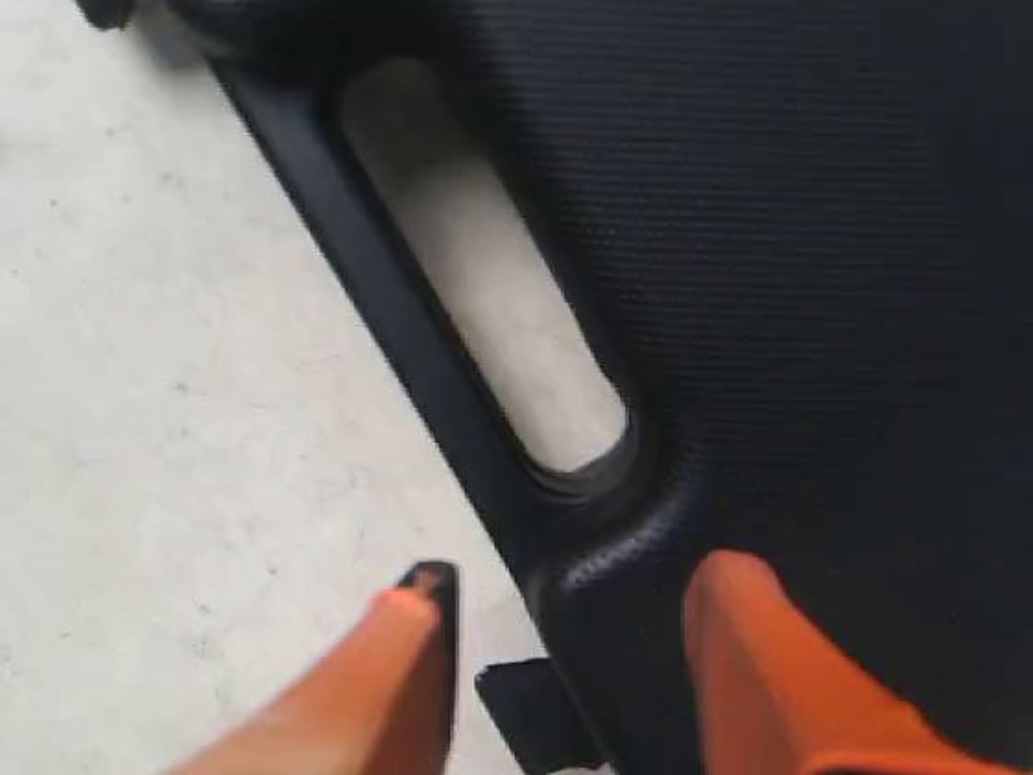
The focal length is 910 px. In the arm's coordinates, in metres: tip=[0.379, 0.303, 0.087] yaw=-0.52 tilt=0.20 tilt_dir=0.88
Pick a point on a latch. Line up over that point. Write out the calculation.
Latch: at (541, 716)
Where the gripper would land: (569, 495)
Offset right in the image ≈ -0.005 m
Offset up in the image ≈ -0.054 m
Image right, in the arm's axes = (cos(yaw), sin(yaw)) = (cos(-0.52), sin(-0.52)) = (0.868, -0.497)
Image up, in the arm's axes = (-sin(yaw), cos(yaw)) = (0.497, 0.868)
Move = offset right · image right + offset up · image up = -0.005 · (0.868, -0.497) + (-0.054) · (0.497, 0.868) = (-0.031, -0.044) m
Target = tip + move = (0.379, 0.303) + (-0.031, -0.044) = (0.348, 0.259) m
Distance to move = √((-0.031)² + (-0.044)²) = 0.054 m
Lined up to begin with (within 0.02 m)? 0.054 ≥ 0.02, so no
